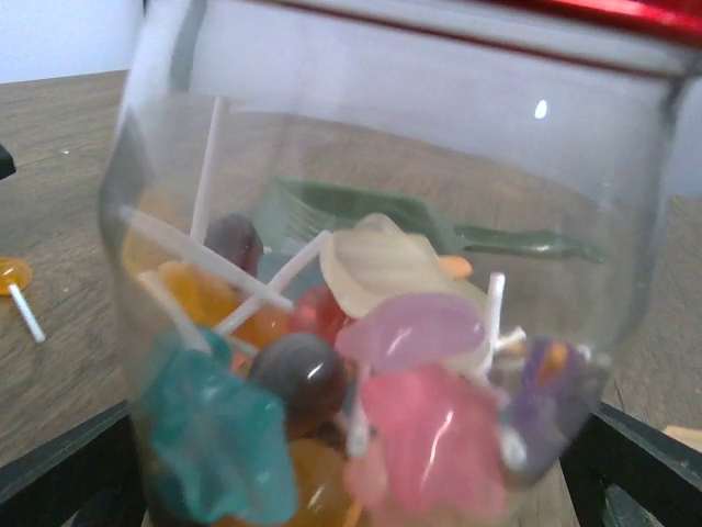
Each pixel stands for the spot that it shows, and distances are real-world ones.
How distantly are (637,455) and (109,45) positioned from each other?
65.3 cm

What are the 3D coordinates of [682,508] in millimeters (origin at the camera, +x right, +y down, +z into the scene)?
(46, 34, 60)

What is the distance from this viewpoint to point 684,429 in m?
0.160

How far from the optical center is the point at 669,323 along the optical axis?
225 mm

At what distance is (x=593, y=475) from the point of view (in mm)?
82

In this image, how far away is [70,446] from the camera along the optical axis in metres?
0.069

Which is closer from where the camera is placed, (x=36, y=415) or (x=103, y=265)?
(x=36, y=415)

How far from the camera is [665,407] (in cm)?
17.0

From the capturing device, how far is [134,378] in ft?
0.448

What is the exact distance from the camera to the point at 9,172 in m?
0.192

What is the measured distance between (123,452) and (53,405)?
0.064m

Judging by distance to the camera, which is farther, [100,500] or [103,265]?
[103,265]

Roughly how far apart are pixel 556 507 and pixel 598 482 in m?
0.055

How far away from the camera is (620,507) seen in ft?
0.258

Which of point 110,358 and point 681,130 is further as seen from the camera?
point 681,130

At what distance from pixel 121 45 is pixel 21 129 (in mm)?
311

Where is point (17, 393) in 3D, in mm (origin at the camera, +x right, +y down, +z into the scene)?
(-102, 38, 127)

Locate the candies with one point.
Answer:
(417, 374)
